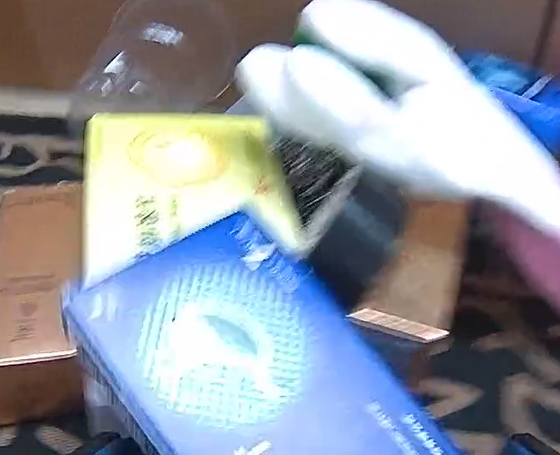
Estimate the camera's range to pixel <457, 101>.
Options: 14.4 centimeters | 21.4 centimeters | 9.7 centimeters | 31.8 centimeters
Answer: 21.4 centimeters
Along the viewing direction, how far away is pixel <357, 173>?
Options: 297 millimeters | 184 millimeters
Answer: 184 millimeters
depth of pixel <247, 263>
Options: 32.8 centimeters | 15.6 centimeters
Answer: 15.6 centimeters
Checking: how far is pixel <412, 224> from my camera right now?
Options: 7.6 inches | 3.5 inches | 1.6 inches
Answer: 7.6 inches
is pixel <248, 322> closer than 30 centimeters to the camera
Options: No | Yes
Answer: Yes
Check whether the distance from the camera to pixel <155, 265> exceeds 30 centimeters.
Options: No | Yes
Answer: No
